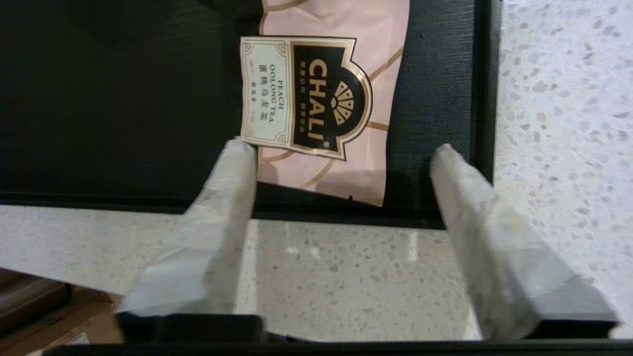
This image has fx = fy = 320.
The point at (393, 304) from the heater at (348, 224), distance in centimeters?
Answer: Not in the image
Find a tea sachet and give the pixel.
Answer: (326, 99)
